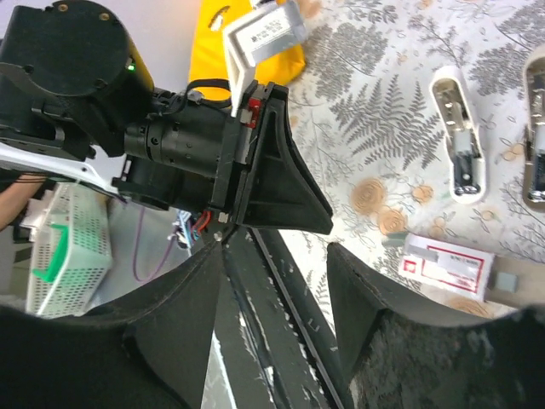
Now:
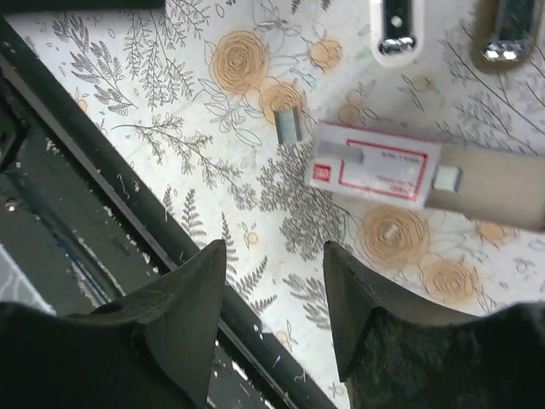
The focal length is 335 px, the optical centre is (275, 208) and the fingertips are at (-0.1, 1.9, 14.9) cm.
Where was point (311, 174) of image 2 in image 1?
[402, 266]
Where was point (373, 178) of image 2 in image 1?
[445, 273]
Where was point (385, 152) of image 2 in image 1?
[453, 256]
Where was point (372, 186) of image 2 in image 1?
[444, 279]
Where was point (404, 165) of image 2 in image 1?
[467, 266]
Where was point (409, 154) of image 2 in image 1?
[470, 258]
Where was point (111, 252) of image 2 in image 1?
[265, 309]
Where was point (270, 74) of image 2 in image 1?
[386, 204]
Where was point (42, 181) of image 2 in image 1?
[237, 257]
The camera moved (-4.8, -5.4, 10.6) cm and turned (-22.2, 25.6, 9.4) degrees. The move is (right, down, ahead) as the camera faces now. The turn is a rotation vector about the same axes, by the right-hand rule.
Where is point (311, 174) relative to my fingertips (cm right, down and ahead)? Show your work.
In image 1: (402, 266)
Lens distortion: small
Without the rotation = (402, 266) rotated by (22.2, -25.6, -9.4) degrees = (243, 125)
Shift in x = 243 - 311 = -68 px
Pixels from centre = 243 - 275 = -32 px
Depth = (focal length * move right - pixels from centre * move ahead) / shift = (335 * (-4.8) - (-32) * 10.6) / (-68) = (-1608 - (-339.2)) / (-68) = -1268.8 / (-68) = 18.7 cm
Right of the camera = (x - centre x) * depth / focal length = (311 - 275) * 18.7 / 335 = 2.0 cm
Down from the camera = (y - centre y) * depth / focal length = (174 - 208) * 18.7 / 335 = -1.9 cm
From the fingertips = (right, down, depth) - fingertips = (2.0, -1.9, 18.7) - (-0.1, 1.9, 14.9) = (2.1, -3.8, 3.8) cm
Between the fingers? no
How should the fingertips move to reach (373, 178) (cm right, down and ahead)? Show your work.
In image 1: (445, 273)
Lens distortion: small
Without the rotation = (445, 273) rotated by (22.2, -25.6, -9.4) degrees = (280, 126)
Shift in x = 280 - 373 = -93 px
Pixels from centre = 280 - 275 = 5 px
Depth = (focal length * move right - pixels from centre * move ahead) / shift = (335 * (-4.8) - 5 * 10.6) / (-93) = (-1608 - 53) / (-93) = -1661 / (-93) = 17.9 cm
Right of the camera = (x - centre x) * depth / focal length = (373 - 275) * 17.9 / 335 = 5.2 cm
Down from the camera = (y - centre y) * depth / focal length = (178 - 208) * 17.9 / 335 = -1.6 cm
From the fingertips = (right, down, depth) - fingertips = (5.2, -1.6, 17.9) - (-0.1, 1.9, 14.9) = (5.3, -3.5, 3.0) cm
Between the fingers? no
